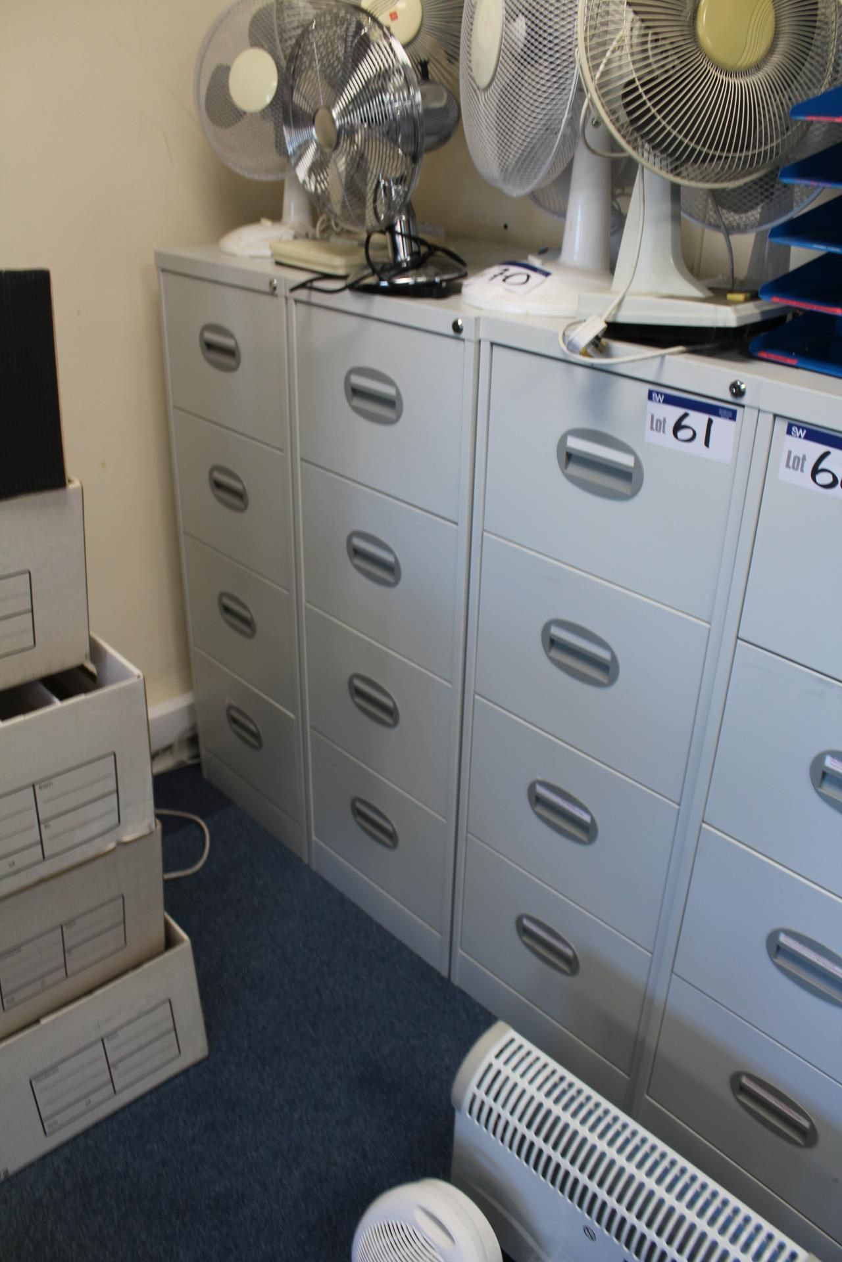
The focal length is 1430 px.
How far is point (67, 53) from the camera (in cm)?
271.0
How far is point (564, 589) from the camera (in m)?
2.275
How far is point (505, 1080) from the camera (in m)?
2.144
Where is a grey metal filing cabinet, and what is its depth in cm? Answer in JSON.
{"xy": [585, 681], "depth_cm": 229.4}
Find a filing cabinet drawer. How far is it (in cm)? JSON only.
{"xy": [604, 481], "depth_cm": 215.8}
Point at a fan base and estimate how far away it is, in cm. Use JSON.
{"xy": [679, 312], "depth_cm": 203.4}
